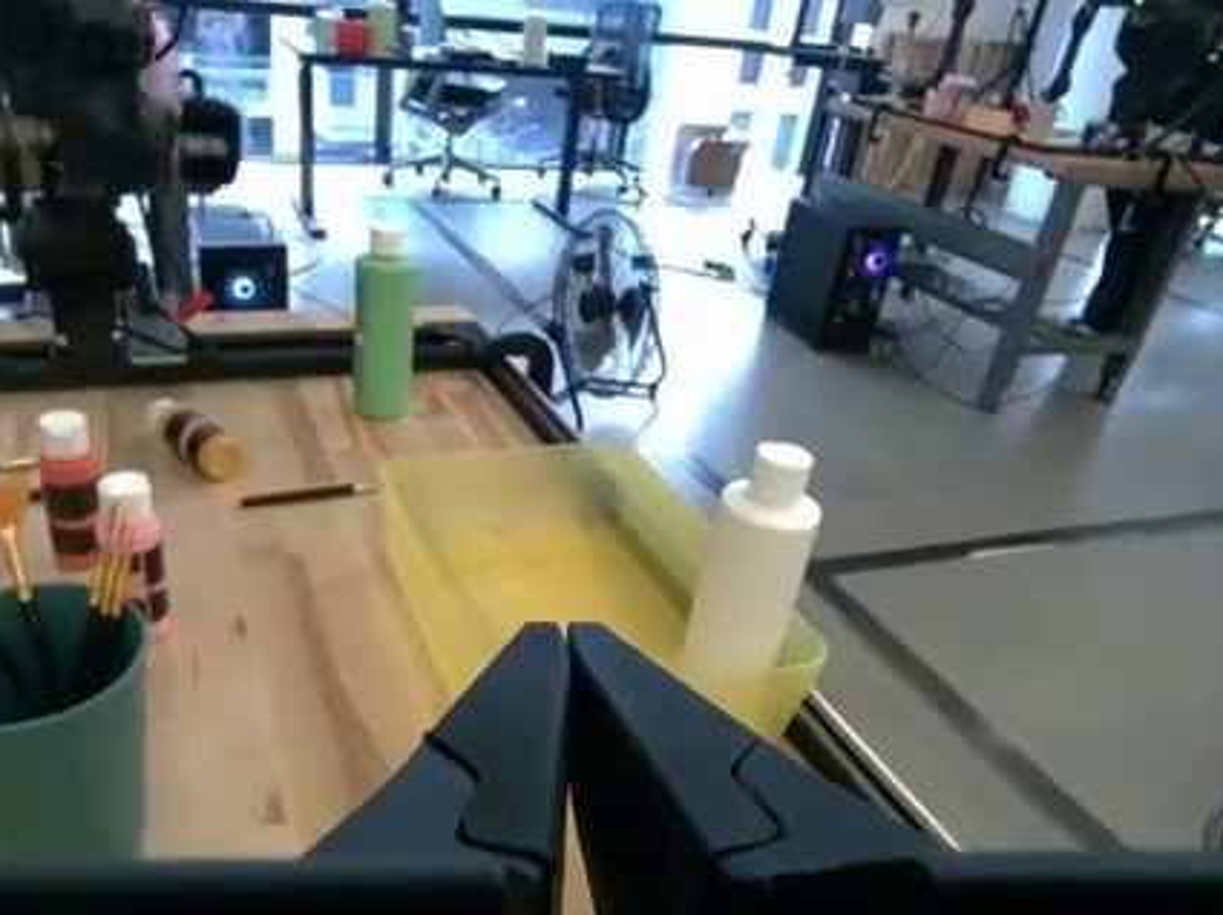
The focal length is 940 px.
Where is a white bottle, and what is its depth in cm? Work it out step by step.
Position in the image: (766, 522)
Edge pixels: (706, 554), (800, 581)
Size in pixels = sqrt((800 - 706)^2 + (581 - 554)^2) = 98 px
Physical size ≈ 4.7 cm
Depth = focal length * physical size / size in pixels = 940 * 4.7 / 98 = 45.1 cm
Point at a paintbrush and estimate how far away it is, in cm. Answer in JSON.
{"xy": [12, 671], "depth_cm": 37.3}
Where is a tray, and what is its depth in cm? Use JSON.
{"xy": [548, 533], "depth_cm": 67.8}
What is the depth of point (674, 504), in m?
0.62
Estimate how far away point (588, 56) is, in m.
4.60
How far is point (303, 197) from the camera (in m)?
4.29
